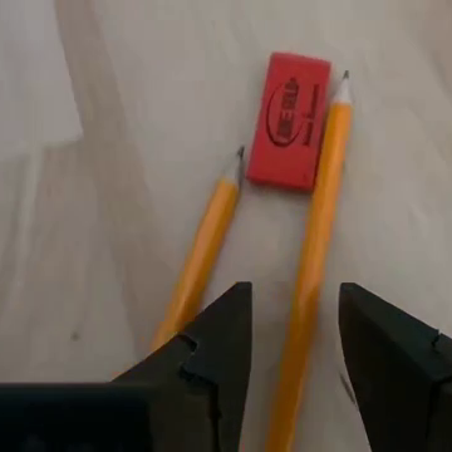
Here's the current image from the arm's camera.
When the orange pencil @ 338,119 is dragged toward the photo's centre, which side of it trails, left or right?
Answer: right
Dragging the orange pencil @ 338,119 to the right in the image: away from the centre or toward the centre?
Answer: away from the centre
